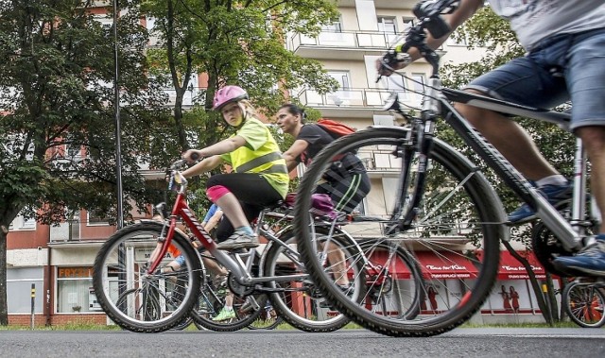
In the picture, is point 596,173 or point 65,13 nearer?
point 596,173

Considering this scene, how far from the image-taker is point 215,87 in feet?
50.2

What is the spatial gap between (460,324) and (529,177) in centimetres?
67

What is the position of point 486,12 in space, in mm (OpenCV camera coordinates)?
(4987, -4512, 15570)

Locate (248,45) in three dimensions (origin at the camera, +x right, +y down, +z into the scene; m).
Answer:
(-1.41, -3.46, 14.89)

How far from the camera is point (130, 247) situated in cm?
355

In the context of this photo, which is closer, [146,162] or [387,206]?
[387,206]

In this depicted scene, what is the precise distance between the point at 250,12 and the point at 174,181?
36.2 feet

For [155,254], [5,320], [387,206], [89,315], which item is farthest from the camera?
[89,315]

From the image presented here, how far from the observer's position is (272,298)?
3.82m

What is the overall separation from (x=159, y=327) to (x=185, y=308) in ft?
0.63

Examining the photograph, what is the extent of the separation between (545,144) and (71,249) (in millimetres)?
19732

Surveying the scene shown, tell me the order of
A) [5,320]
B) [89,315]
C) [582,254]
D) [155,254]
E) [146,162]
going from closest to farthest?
[582,254] < [155,254] < [5,320] < [146,162] < [89,315]

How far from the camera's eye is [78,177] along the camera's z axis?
1652cm

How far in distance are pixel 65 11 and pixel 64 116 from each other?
3.10 m

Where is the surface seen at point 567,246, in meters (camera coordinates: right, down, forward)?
(0.92, 0.23, 2.00)

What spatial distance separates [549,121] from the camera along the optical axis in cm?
222

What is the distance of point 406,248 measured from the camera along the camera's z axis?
89.7 inches

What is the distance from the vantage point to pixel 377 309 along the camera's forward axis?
2.13m

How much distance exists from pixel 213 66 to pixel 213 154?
11.5 metres

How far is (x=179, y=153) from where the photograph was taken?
1588cm

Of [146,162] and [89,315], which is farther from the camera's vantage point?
[89,315]

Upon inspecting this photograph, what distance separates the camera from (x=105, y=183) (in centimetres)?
1673
